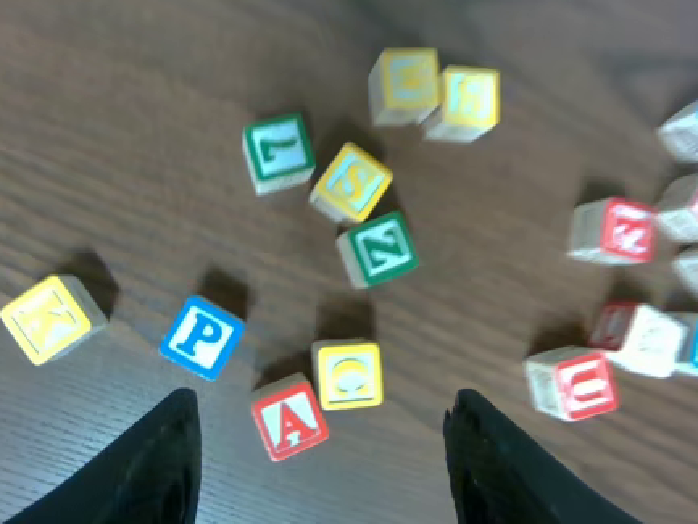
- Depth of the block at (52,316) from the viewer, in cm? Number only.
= 23.6
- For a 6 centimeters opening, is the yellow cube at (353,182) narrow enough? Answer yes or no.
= yes
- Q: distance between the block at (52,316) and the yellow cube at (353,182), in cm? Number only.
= 15.4
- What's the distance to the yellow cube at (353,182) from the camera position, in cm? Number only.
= 26.4
